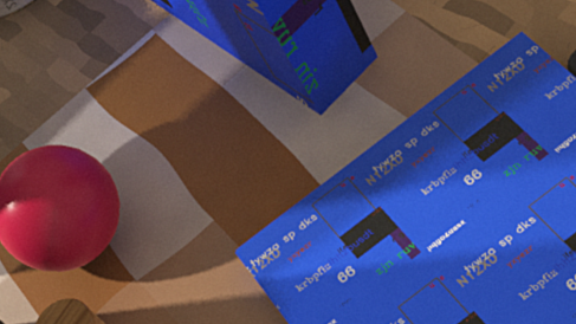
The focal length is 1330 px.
* **the ball at (56, 208) ↔ pixel (47, 127) distance (mm):** 106
* **how much farther pixel (47, 127) is than pixel (330, 216) (mm):** 100
* **distance between pixel (498, 258) and pixel (330, 216) (mm):** 76
* **depth to the ball at (56, 208) (mm):** 563
